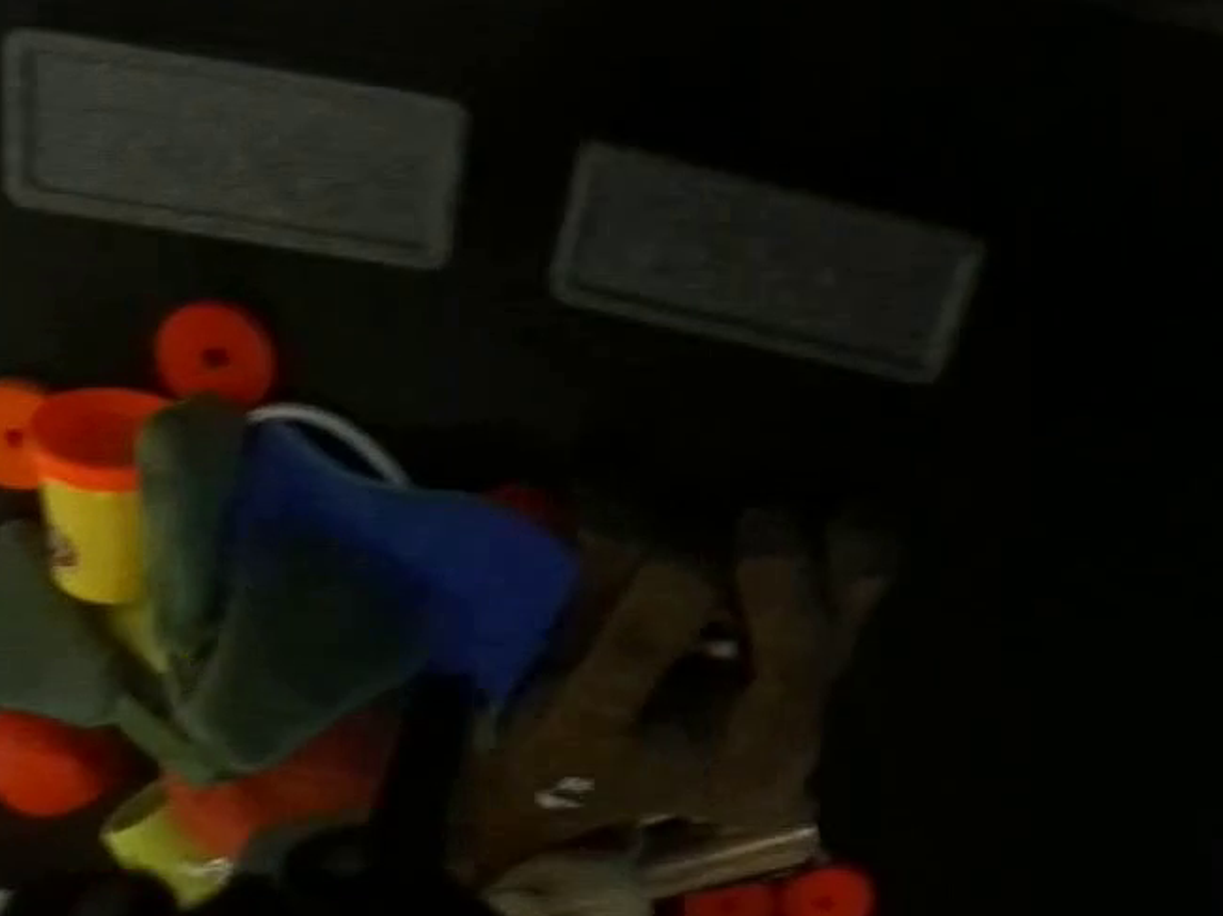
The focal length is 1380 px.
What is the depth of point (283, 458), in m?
0.415
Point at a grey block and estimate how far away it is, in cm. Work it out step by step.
Pixel: (157, 140)
Edge pixels: (5, 114), (458, 187)
Size in pixels = √((458 - 5)² + (187 - 114)²) = 459 px
Physical size ≈ 12.8 cm
Depth = focal length · physical size / size in pixels = 1380 · 12.8 / 459 = 38.5 cm
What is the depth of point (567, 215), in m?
0.397
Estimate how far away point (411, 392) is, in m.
0.430
